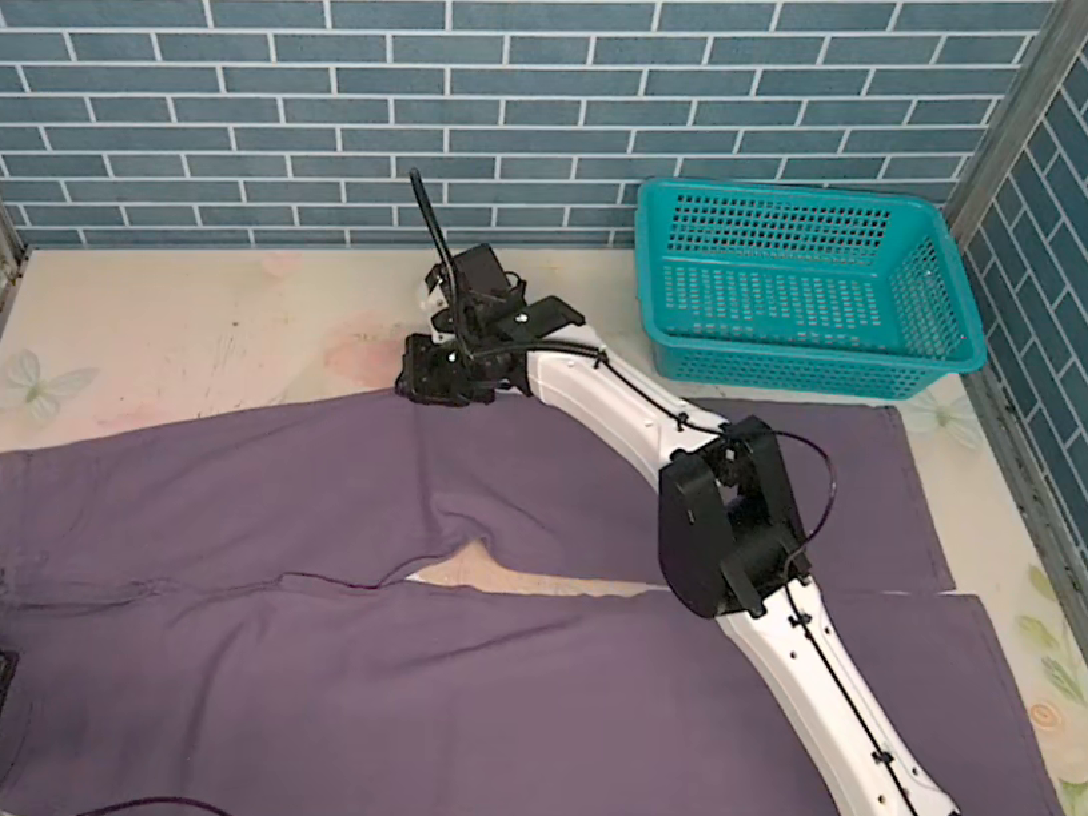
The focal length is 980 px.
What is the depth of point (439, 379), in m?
0.989
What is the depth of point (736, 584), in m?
0.699
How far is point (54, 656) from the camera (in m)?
0.897
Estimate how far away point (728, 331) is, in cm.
116.1
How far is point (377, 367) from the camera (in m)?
1.135
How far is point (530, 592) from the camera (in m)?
0.946
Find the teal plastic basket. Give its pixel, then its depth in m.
(770, 295), 1.192 m
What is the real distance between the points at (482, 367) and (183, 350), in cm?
43.4
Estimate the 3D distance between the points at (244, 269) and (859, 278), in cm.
75.9
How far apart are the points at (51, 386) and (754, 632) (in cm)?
78.7
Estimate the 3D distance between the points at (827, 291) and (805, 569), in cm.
57.8
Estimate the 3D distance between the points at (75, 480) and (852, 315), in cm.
90.0
